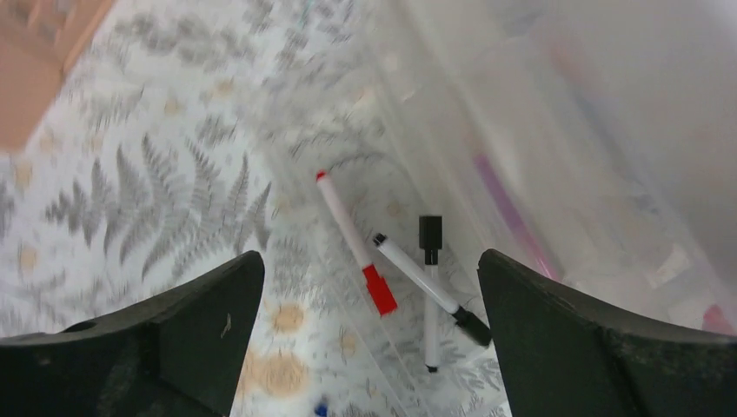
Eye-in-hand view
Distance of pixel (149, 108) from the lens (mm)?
Close to 270 millimeters.
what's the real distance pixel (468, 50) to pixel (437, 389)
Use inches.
About 10.0 inches.
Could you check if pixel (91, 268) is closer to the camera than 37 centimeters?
yes
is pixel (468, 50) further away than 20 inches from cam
no
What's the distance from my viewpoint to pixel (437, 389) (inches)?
Looks like 10.4 inches.
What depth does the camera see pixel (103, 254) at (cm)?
25.9 centimeters from the camera.
